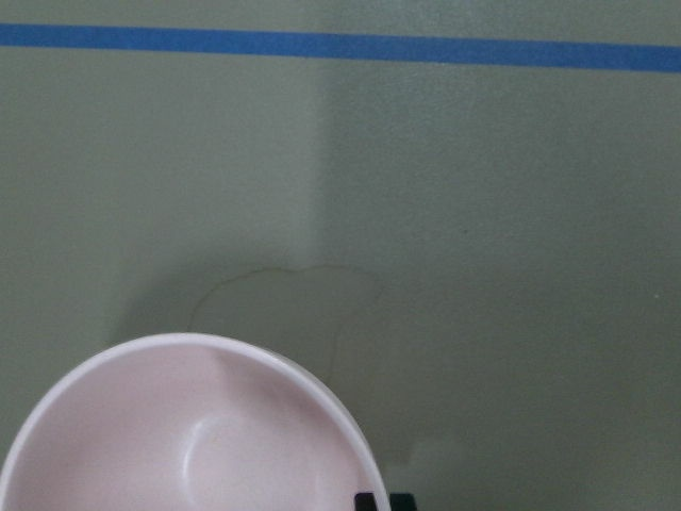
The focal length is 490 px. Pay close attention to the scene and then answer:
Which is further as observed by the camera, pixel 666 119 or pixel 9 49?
pixel 9 49

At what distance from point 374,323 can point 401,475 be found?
0.192 feet

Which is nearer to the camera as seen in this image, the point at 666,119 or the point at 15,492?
the point at 15,492

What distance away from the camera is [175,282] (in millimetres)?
200

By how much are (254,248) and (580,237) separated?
125mm

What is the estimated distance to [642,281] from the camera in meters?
0.180

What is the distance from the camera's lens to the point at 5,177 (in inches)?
8.31

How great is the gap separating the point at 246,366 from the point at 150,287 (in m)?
0.058

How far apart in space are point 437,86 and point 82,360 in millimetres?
182

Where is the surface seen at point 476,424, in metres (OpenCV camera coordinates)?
(0.051, 0.064, 0.184)

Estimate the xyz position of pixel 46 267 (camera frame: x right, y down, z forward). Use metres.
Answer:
(-0.124, 0.006, 0.207)

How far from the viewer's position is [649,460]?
0.177 meters

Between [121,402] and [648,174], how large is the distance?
20.6 cm

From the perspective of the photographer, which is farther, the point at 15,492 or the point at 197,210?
the point at 197,210

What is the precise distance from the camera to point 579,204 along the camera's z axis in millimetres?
184

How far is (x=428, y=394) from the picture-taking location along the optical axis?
187mm

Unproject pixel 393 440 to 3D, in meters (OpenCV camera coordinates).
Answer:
(0.020, 0.071, 0.188)

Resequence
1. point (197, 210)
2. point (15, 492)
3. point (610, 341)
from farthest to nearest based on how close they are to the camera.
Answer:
point (197, 210)
point (610, 341)
point (15, 492)

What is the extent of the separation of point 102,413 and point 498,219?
15.8 centimetres

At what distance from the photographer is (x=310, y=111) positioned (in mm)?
198

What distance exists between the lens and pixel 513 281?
18.5cm

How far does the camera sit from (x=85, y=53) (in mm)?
210

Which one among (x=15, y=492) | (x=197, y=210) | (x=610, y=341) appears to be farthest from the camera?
(x=197, y=210)
